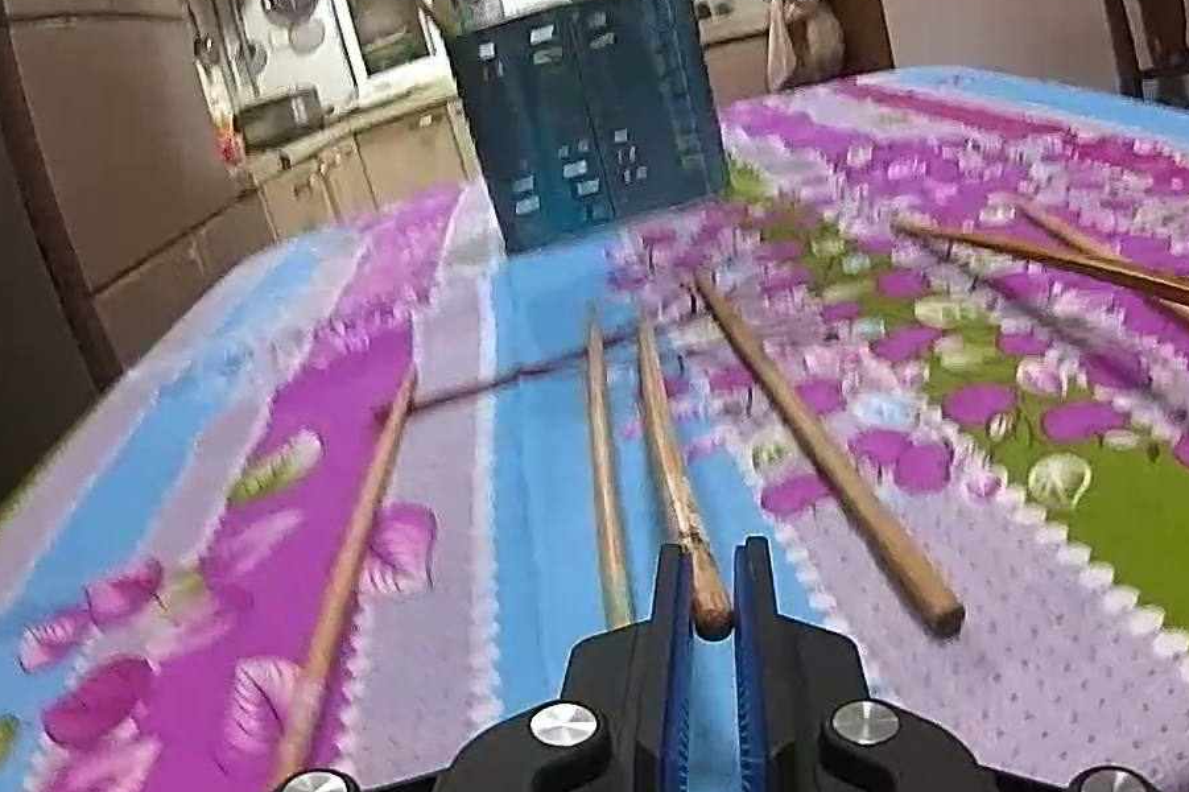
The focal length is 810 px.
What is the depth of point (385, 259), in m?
0.574
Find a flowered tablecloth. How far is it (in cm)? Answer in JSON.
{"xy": [1175, 611], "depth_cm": 14.1}
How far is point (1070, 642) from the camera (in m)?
0.144
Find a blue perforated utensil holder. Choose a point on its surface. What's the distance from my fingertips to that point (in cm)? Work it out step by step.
Where the fingertips would meet: pixel (706, 563), depth ≈ 13.1 cm
Blue perforated utensil holder: pixel (586, 133), depth ≈ 46.3 cm
Forward = object depth − fingertip depth = 46.3 − 13.1 = 33.2 cm
Right of the fingertips ≈ -7.1 cm
Down from the fingertips ≈ -16.3 cm
Total distance = √(forward² + right² + down²) = √(33.2² + (-7.1)² + (-16.3)²) = 37.7 cm
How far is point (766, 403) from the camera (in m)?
0.261
